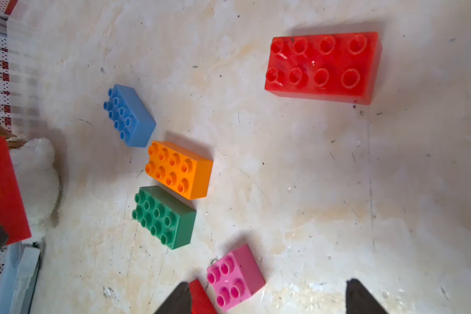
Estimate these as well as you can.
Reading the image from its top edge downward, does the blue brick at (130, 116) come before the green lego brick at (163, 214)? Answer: Yes
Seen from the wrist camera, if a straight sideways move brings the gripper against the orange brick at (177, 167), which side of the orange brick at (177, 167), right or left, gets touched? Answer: Right
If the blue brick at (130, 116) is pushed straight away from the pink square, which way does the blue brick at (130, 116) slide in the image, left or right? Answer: Left
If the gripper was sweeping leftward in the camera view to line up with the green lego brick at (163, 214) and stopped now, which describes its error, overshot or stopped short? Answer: Stopped short
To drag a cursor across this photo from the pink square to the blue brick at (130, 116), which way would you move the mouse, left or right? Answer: Left
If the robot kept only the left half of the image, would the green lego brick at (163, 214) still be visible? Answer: Yes
